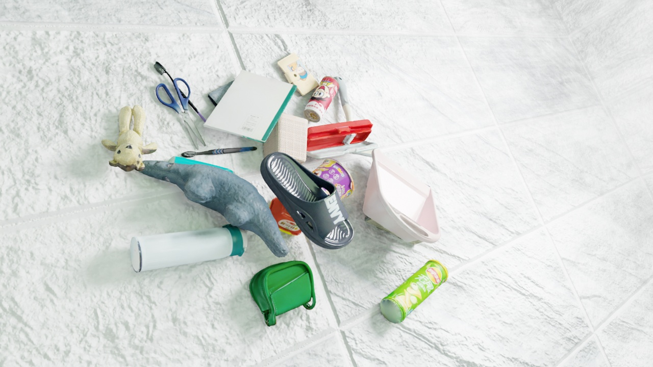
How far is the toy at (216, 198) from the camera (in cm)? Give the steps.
Edges: (143, 161), (288, 250)
Real size across the line of sight: about 35.1 cm
Apparent size = sqrt((288 - 143)^2 + (250 - 161)^2) = 170 px
Focal length: about 470 px
Depth = focal length * real size / apparent size = 470 * 35.1 / 170 = 97.0 cm
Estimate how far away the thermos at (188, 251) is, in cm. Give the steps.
Edges: (130, 255), (246, 240)
Real size across the line of sight: about 23.4 cm
Apparent size = sqrt((246 - 130)^2 + (255 - 240)^2) = 117 px
Depth = focal length * real size / apparent size = 470 * 23.4 / 117 = 94.0 cm
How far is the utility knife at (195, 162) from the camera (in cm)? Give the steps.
Edges: (168, 161), (233, 171)
Real size across the line of sight: about 14.5 cm
Apparent size = sqrt((233 - 168)^2 + (171 - 161)^2) = 66 px
Depth = focal length * real size / apparent size = 470 * 14.5 / 66 = 103.3 cm
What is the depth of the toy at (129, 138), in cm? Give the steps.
Edges: (128, 106), (128, 171)
Real size across the line of sight: about 13.1 cm
Apparent size = 171 - 106 = 65 px
Depth = focal length * real size / apparent size = 470 * 13.1 / 65 = 94.7 cm
